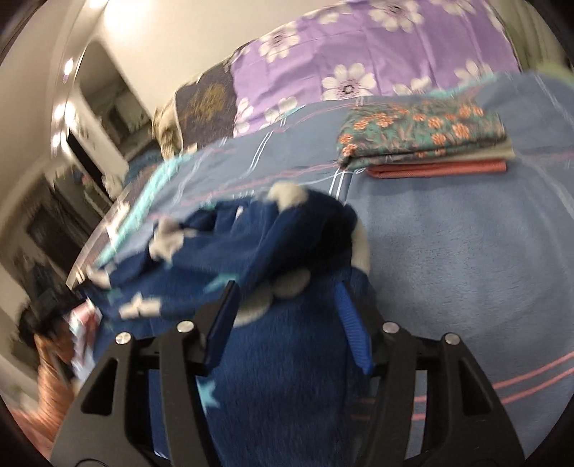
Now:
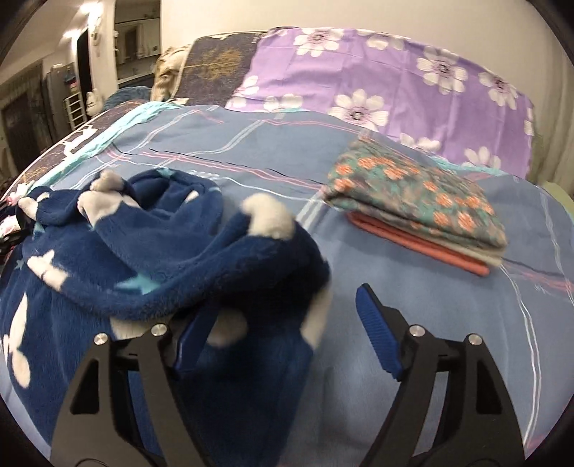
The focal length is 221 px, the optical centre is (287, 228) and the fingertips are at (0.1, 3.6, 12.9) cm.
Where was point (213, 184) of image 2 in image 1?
[252, 197]
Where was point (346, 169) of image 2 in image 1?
[348, 137]
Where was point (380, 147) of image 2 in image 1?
[371, 106]
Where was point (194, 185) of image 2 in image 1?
[237, 204]
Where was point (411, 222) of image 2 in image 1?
[417, 154]
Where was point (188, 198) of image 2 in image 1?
[237, 214]
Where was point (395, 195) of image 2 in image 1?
[393, 138]
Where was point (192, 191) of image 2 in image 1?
[239, 211]
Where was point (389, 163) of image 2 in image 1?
[380, 116]
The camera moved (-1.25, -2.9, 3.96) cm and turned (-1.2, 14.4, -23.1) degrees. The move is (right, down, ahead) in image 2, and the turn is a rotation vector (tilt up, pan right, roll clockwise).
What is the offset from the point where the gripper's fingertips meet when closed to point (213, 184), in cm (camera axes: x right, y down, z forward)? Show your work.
Same point in image 1: (252, 197)
Lens distortion: too large to triangulate
Depth by eye ≈ 24.3 cm
Right of the camera ≈ -8.5 cm
Down from the camera ≈ -5.2 cm
Offset = (right, down, depth) - fingertips = (-8.5, -5.2, 24.3) - (0.1, 3.6, 12.9) = (-8.6, -8.8, 11.4) cm
Between the fingers? no
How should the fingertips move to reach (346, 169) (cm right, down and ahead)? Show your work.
Same point in image 1: (348, 137)
Lens distortion: too large to triangulate
Depth by eye ≈ 22.9 cm
Right of the camera ≈ 6.5 cm
Down from the camera ≈ -6.4 cm
Offset = (right, down, depth) - fingertips = (6.5, -6.4, 22.9) - (0.1, 3.6, 12.9) = (6.4, -10.0, 10.0) cm
Between the fingers? no
